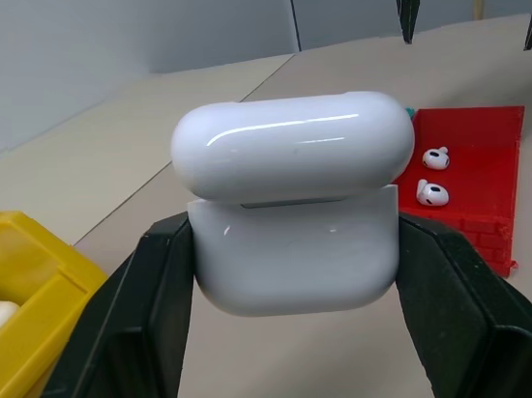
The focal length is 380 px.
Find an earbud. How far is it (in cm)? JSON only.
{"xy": [430, 193], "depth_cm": 22.9}
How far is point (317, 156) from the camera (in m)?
0.071
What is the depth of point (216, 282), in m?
0.088
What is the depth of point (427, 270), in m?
0.078
